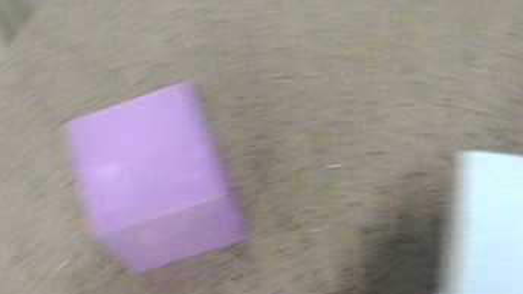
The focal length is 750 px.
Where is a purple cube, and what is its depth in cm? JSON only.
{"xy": [158, 198], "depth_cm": 31.3}
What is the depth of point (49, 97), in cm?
41.5
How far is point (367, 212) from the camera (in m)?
0.353
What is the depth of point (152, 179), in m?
0.316
